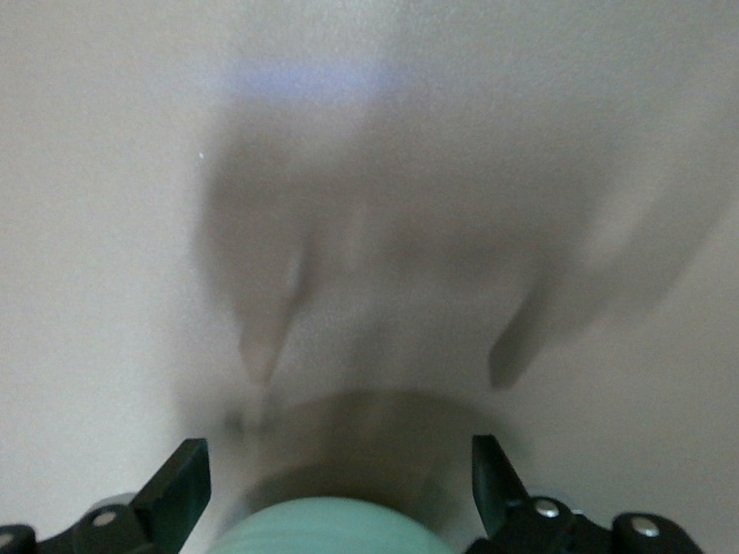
### Can you tell me whether the surface at [622, 45] or the green bowl at pixel [330, 532] is closer to the camera?
A) the surface at [622, 45]
B) the green bowl at pixel [330, 532]
A

### Can you tell me whether the surface at [453, 523] or the surface at [491, 486] is closer to the camera?
A) the surface at [453, 523]
B) the surface at [491, 486]
B

### Can you tell me whether the surface at [157, 442] or the surface at [116, 32] is closer to the camera?
A) the surface at [157, 442]
B) the surface at [116, 32]
B

### How far away from the viewer does the surface at [457, 277] sit?
A) 14.3 centimetres
B) 7.1 centimetres
A

### From where this photo was taken, how far away is the surface at [273, 222]?
A) 13.9 centimetres
B) 4.6 centimetres
C) 8.0 centimetres
D) 23.9 centimetres
A

### Between the green bowl at pixel [330, 532] and the surface at [453, 523], how far is it?
A) 3.0 centimetres
B) 6.4 centimetres
B

